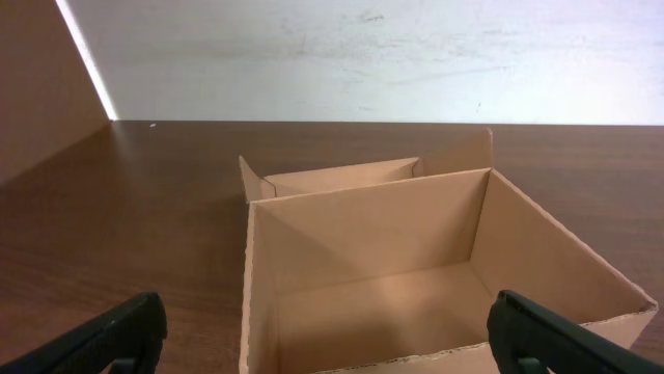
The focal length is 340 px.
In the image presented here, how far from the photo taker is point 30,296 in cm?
30.8

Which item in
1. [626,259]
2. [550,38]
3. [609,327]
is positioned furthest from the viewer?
[550,38]

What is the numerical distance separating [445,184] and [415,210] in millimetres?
31

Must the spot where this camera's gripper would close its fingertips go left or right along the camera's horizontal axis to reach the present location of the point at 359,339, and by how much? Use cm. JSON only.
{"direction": "right", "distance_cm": 2.1}

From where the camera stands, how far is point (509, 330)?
0.278ft

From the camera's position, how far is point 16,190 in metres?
0.475

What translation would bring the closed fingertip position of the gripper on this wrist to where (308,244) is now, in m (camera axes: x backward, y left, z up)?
(-0.175, 0.019, -0.012)

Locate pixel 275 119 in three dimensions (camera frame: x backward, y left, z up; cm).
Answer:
(-64.5, 11.2, 13.0)

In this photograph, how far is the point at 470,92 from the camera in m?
0.560

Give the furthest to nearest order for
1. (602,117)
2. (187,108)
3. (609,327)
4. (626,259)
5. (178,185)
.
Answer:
(187,108) > (602,117) > (178,185) > (626,259) > (609,327)

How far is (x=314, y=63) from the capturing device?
0.575 m

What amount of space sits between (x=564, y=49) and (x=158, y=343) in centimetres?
62.5

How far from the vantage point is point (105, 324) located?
72 millimetres

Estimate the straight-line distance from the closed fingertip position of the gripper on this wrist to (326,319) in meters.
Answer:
0.191

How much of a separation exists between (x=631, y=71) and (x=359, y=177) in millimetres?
462

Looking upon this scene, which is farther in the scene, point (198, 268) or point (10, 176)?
point (10, 176)

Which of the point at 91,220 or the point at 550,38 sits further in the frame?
the point at 550,38

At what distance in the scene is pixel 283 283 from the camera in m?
0.287

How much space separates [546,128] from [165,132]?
0.672 metres

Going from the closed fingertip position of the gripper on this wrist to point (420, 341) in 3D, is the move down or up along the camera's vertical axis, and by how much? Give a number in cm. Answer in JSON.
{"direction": "down", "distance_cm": 8.1}

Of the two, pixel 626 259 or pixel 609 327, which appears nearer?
pixel 609 327

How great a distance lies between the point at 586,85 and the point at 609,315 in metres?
0.487

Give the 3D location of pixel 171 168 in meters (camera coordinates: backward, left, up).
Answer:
(-0.506, 0.244, 0.029)

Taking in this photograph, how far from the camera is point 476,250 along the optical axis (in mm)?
299

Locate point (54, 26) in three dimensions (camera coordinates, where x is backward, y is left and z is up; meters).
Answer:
(-0.576, 0.483, 0.279)

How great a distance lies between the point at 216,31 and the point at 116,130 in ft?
0.928

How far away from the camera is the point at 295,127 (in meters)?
0.613
